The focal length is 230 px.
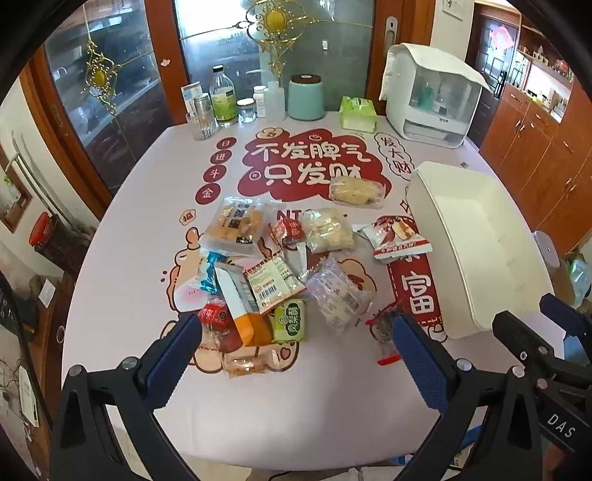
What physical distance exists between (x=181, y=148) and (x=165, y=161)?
6.5cm

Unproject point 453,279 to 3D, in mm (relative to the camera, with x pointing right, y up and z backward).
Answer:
(216, -38, -253)

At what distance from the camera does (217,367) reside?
26.1 centimetres

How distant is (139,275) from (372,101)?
2.608 feet

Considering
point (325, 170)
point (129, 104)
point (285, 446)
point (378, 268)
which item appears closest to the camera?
point (285, 446)

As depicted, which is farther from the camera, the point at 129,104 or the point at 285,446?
the point at 129,104

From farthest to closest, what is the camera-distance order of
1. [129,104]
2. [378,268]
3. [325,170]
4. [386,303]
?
[129,104]
[325,170]
[378,268]
[386,303]

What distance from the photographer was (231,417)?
22.5 cm

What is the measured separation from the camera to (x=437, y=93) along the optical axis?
41.3cm

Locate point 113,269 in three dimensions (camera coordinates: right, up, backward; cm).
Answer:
(-35.7, -3.6, -34.3)

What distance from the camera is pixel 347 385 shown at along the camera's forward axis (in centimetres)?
24.7

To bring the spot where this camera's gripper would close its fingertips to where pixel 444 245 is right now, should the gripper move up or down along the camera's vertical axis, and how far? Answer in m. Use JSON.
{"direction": "up", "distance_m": 0.043}

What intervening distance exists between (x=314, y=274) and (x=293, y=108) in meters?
0.524

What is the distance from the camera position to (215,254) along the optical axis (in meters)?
0.331

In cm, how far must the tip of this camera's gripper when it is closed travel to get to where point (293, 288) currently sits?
15.8

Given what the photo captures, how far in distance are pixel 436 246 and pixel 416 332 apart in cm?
27.5

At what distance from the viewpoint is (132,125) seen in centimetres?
121.0

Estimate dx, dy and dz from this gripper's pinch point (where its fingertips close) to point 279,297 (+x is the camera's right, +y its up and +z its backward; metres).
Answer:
(-0.019, -0.024, -0.155)

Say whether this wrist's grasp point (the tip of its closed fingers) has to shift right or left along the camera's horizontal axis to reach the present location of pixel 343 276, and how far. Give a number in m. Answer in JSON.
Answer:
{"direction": "right", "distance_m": 0.062}

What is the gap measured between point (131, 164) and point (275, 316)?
163.5 cm

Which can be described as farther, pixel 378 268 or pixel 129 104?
pixel 129 104

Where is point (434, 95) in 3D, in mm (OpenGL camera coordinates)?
(377, 420, -420)

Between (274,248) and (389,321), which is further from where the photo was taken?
(274,248)

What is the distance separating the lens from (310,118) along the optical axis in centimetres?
58.9

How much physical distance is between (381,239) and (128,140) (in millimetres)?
1827

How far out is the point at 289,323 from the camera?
27.8cm

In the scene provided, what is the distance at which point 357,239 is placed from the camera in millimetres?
365
